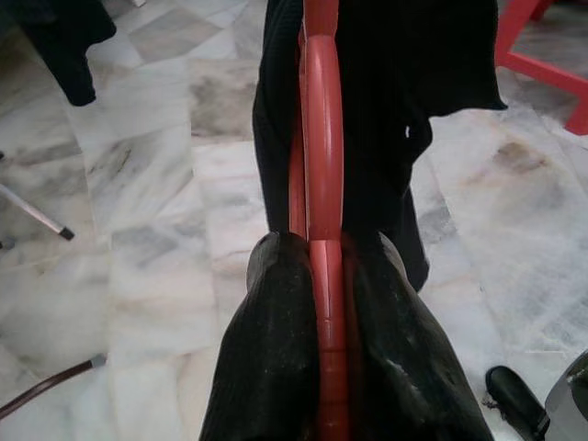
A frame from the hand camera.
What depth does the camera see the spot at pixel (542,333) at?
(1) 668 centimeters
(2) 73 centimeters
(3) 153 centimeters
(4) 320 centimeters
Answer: 2
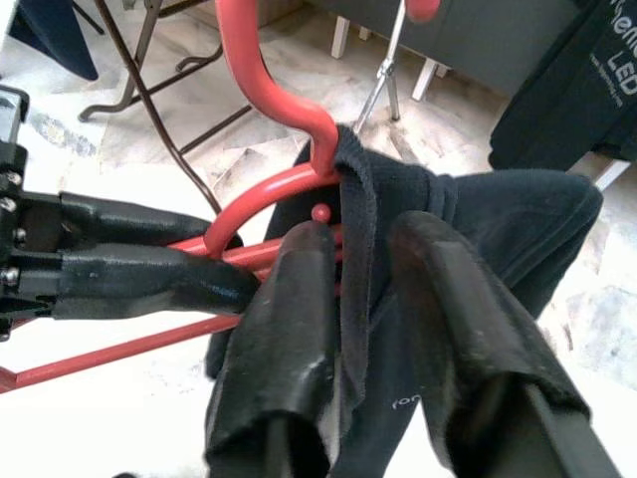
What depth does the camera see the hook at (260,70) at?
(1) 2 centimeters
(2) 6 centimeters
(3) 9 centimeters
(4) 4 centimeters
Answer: 3
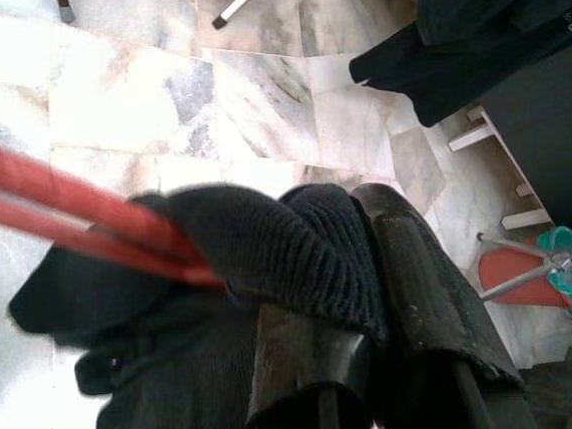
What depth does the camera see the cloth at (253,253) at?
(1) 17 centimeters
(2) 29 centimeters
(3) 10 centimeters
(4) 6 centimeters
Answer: 4
